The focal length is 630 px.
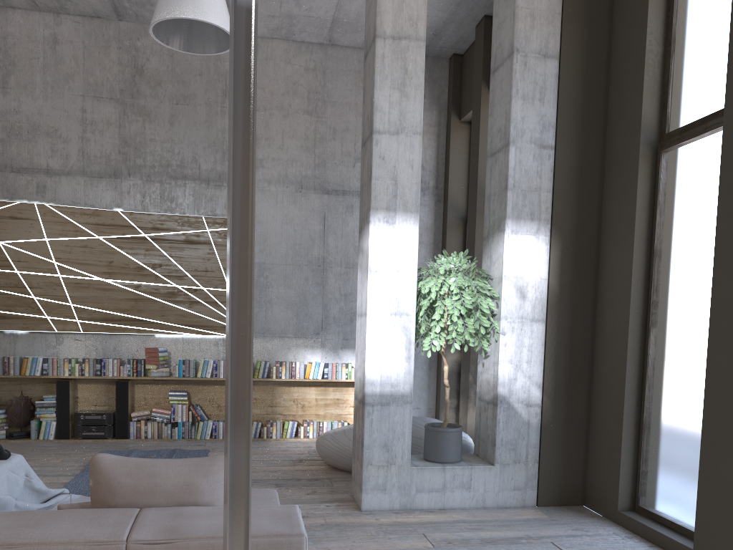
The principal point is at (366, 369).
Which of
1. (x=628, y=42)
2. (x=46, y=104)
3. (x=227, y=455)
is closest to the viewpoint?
(x=227, y=455)

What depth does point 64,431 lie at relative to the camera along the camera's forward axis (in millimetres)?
7631

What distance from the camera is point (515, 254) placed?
5243mm

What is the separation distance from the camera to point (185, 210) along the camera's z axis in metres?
7.96

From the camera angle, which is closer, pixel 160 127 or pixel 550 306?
pixel 550 306

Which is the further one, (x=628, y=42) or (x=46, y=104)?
(x=46, y=104)

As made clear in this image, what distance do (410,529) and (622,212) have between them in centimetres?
303

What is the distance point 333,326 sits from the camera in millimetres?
8429

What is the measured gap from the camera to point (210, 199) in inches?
315

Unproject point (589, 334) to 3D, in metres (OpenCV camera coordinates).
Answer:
(1.93, -0.30, 5.43)

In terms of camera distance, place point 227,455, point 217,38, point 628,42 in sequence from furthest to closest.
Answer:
1. point 628,42
2. point 217,38
3. point 227,455

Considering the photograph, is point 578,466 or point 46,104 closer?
point 578,466

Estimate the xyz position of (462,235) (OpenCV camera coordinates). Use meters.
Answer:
(1.29, -1.82, 8.49)

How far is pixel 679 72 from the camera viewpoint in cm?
470

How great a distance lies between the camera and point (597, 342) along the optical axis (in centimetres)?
537

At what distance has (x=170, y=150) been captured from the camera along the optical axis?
25.8ft

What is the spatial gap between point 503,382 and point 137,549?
3.74 metres

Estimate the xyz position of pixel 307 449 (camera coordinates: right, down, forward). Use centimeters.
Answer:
(-72, 97, 762)

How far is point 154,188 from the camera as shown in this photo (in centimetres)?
787

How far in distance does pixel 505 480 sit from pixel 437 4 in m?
5.31

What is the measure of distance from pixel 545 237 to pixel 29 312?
6.03 metres

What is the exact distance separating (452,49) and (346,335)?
13.0 feet

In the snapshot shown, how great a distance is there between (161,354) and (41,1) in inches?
168
